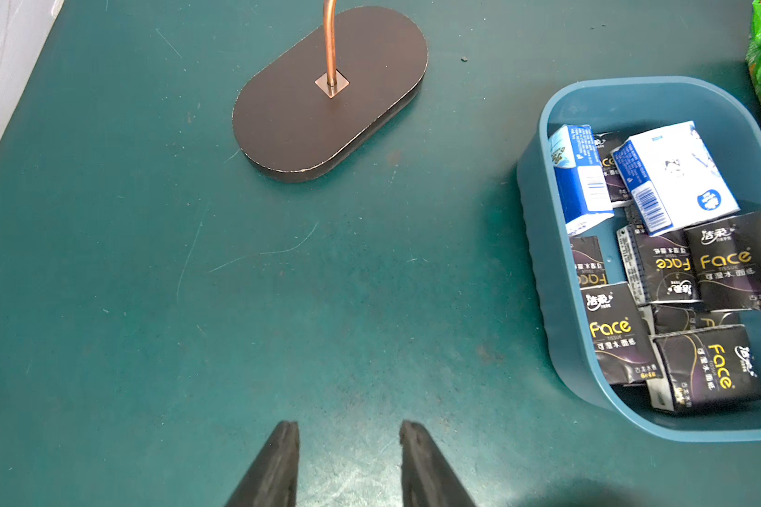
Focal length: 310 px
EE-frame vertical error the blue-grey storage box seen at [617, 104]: 9cm up
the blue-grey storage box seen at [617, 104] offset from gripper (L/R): 22cm right
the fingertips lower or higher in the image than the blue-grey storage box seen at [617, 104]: lower
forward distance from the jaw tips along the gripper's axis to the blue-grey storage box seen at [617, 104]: 22cm
